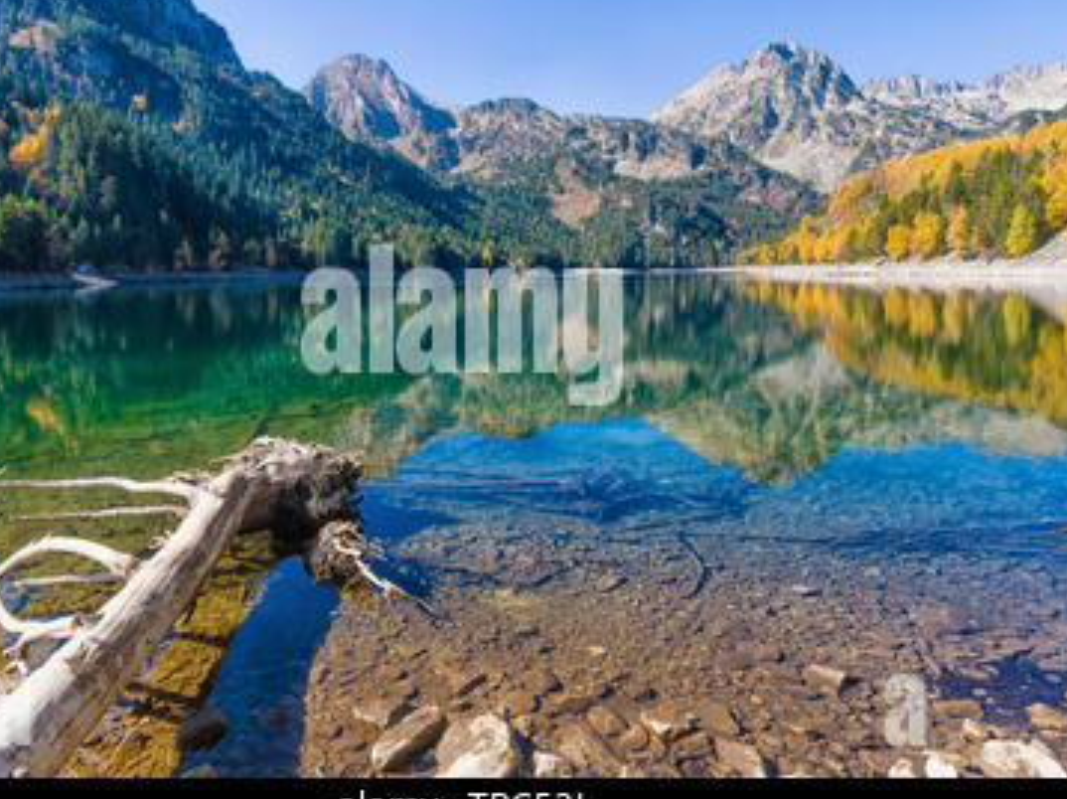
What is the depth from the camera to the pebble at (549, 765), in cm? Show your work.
Opposite edges: (532, 764), (570, 764)
True span parallel to the image plane ≈ 33.4 cm
Span in the image = 570 - 532 = 38 px
Focal length ≈ 650 px
Distance from the camera = focal length * true span / span in the image = 650 * 33.4 / 38 = 571.3 cm
